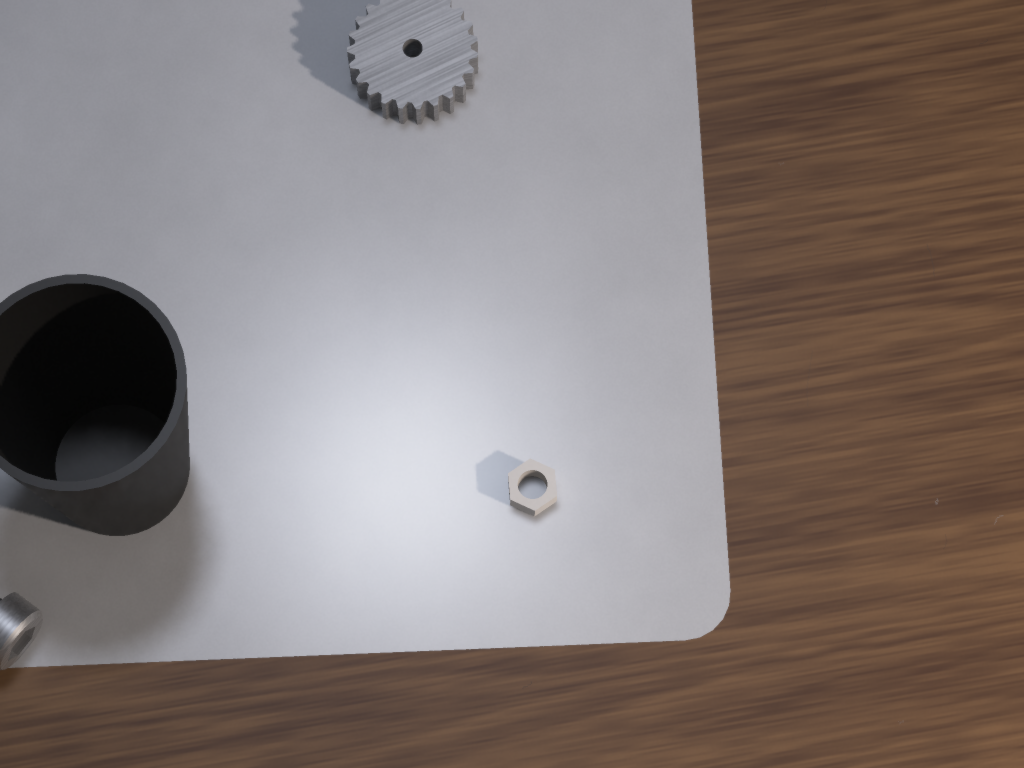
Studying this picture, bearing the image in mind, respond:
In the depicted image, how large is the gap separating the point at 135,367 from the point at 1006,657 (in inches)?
12.16

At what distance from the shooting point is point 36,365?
88.4 cm

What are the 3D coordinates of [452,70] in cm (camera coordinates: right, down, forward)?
(-2.1, -11.1, 96.3)

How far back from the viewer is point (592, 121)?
97.4 centimetres

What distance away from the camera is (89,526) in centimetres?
91.1

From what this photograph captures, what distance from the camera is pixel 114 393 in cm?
92.9

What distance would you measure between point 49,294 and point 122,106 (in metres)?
0.145

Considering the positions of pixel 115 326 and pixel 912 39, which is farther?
pixel 912 39

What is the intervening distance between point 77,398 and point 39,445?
0.022 metres

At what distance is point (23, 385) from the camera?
2.900 ft

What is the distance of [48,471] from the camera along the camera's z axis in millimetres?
921

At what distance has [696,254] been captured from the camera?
96.0cm

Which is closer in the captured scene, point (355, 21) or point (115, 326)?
point (115, 326)

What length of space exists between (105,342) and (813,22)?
0.938ft

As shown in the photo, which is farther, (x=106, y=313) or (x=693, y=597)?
(x=693, y=597)

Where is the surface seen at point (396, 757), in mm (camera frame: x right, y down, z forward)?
(-39, 125, 910)

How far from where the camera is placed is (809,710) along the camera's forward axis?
91.5cm
